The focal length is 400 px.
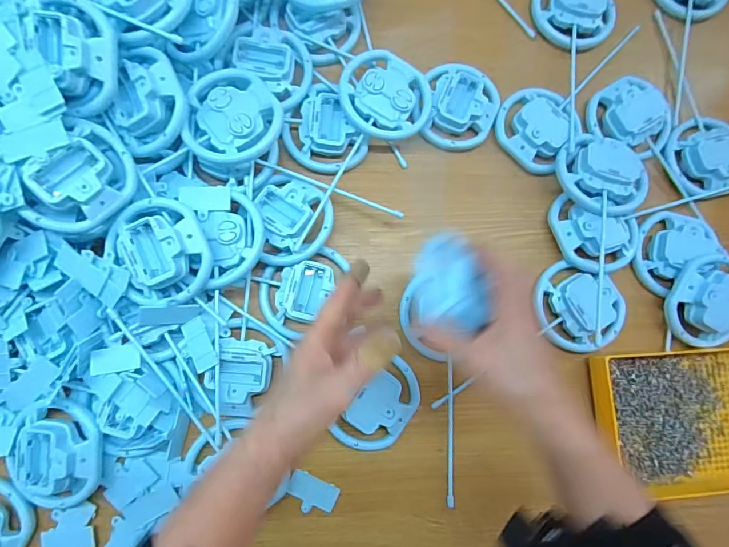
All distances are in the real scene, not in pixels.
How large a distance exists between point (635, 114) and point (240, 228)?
1.578ft

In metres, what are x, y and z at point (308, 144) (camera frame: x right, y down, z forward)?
(-0.064, -0.146, 0.460)

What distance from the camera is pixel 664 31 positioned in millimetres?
555

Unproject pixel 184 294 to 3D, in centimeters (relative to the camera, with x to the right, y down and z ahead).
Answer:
(-17.6, 2.1, 39.3)

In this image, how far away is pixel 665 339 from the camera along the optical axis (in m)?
0.482

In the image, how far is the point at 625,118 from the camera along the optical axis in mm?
494

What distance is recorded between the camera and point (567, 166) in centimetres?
47.9

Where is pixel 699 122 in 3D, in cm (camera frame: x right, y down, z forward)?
(42.3, -19.1, 51.9)

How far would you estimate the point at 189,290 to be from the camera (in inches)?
15.47

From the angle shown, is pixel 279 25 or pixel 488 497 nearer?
pixel 488 497

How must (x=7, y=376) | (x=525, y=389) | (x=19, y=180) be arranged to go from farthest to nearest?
(x=7, y=376)
(x=19, y=180)
(x=525, y=389)

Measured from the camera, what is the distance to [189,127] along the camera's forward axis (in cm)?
42.8

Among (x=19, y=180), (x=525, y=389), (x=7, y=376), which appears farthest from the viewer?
(x=7, y=376)

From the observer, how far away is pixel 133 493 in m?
0.404

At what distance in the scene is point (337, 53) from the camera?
491 millimetres

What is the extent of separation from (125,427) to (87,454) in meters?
0.039

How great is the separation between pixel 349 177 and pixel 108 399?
34.3cm

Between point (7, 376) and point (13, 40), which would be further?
point (7, 376)

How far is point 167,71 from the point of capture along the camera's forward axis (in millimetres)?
405

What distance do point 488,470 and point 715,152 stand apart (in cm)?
46.7

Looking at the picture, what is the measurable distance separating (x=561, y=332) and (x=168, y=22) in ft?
1.748

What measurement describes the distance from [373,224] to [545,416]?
0.925ft
